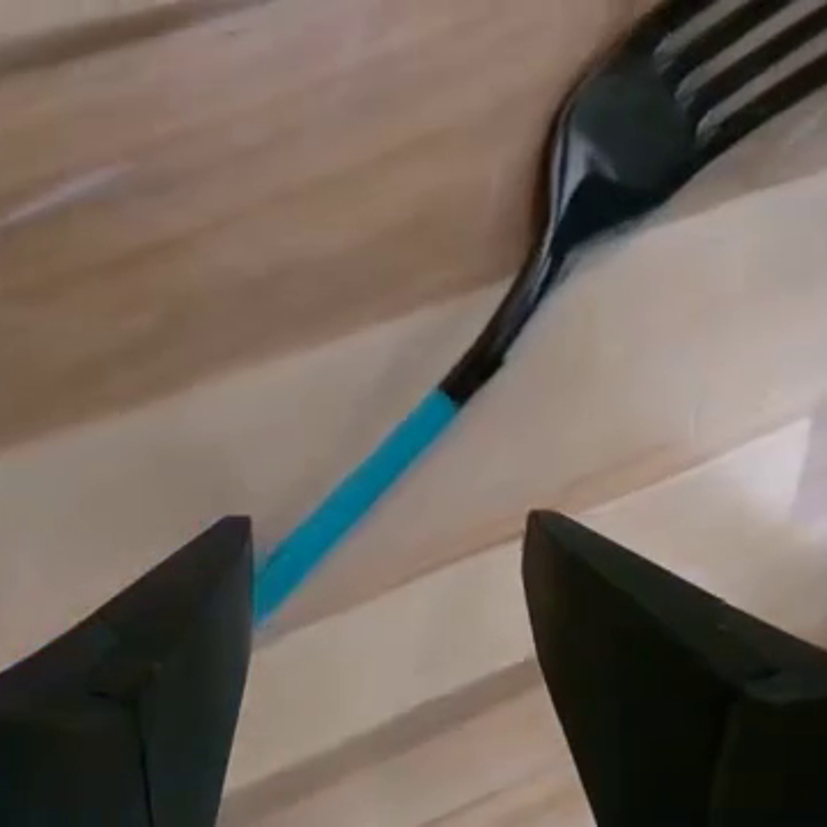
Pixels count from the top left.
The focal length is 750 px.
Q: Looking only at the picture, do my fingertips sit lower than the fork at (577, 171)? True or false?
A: true
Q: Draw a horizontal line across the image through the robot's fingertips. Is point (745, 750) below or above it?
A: below
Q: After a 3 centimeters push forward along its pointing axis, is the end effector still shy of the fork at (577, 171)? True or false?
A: false
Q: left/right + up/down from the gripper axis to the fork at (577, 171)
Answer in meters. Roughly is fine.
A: right: 0.03 meters, then up: 0.05 meters
